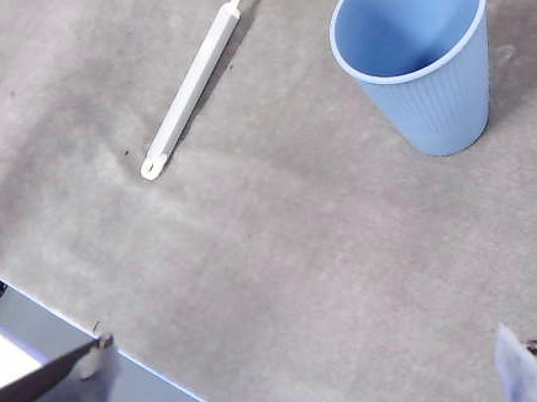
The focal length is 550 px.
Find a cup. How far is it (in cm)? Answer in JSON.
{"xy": [407, 27], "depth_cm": 34.7}
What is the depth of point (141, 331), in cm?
43.0
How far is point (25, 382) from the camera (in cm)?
10.3
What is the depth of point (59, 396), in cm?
10.0
